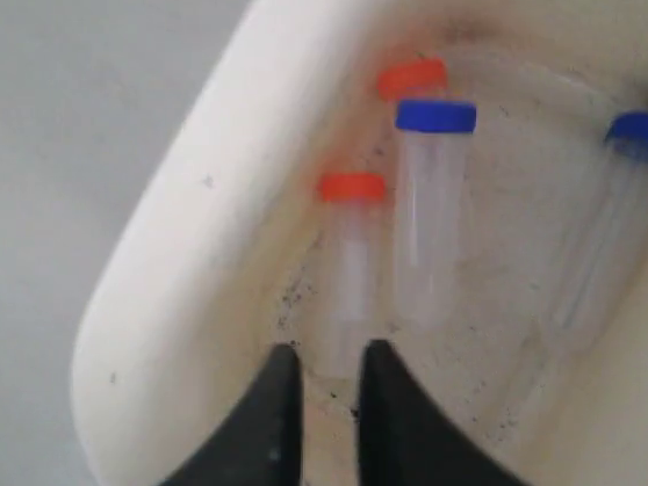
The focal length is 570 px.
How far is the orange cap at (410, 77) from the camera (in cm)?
30.9
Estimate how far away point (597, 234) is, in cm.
28.5
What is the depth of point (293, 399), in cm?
9.5
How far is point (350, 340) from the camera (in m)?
0.316
